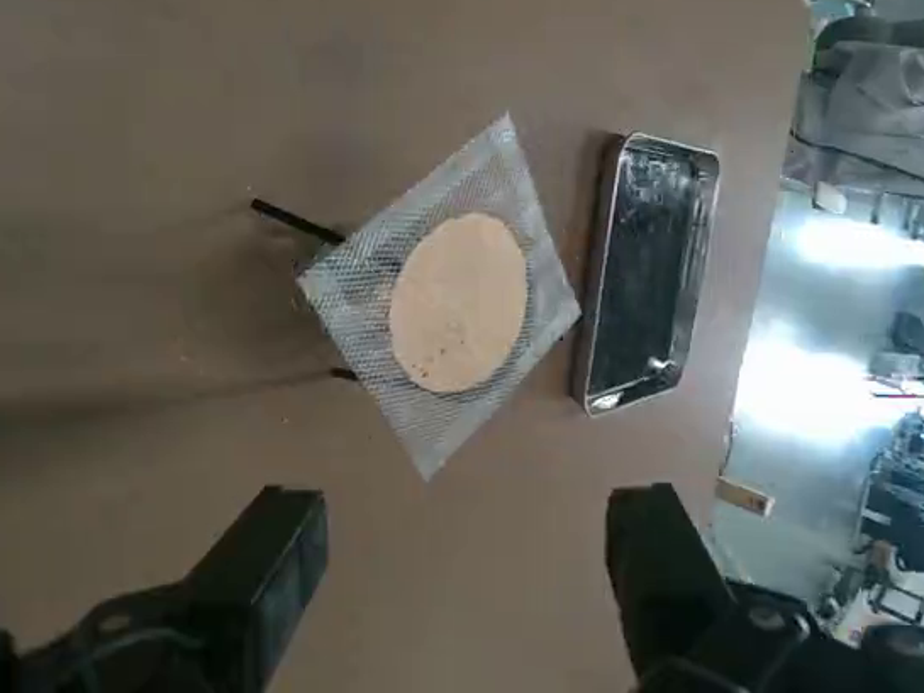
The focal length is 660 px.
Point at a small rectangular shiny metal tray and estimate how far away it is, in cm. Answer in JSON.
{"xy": [656, 185], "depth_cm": 65.1}
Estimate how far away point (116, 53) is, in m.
0.285
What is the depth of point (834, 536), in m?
5.158
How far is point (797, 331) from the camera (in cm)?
361.8
